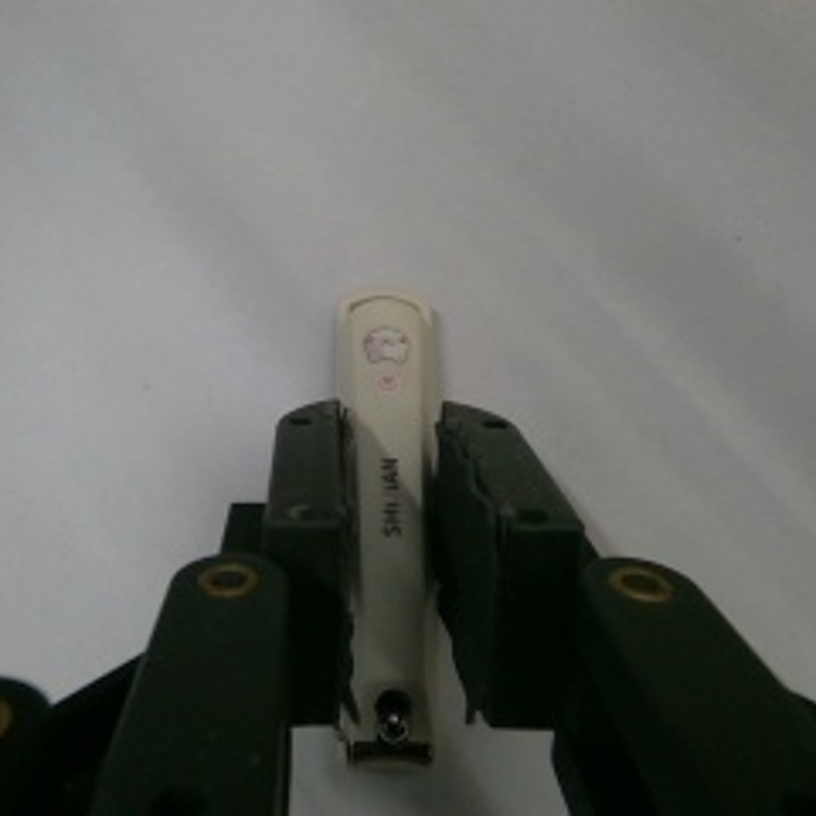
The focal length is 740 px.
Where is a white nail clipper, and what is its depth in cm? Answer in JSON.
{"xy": [382, 321], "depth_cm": 9.7}
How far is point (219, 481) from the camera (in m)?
0.119
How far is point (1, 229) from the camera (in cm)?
13.7
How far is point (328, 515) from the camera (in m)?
0.072
